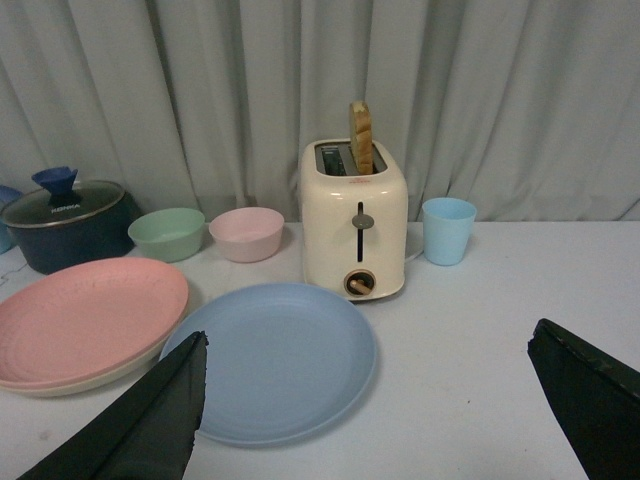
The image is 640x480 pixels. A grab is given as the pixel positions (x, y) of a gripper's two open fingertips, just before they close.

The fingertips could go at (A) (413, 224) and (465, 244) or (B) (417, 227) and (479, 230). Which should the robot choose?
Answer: B

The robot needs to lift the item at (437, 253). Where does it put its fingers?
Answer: [[415, 220], [477, 229]]

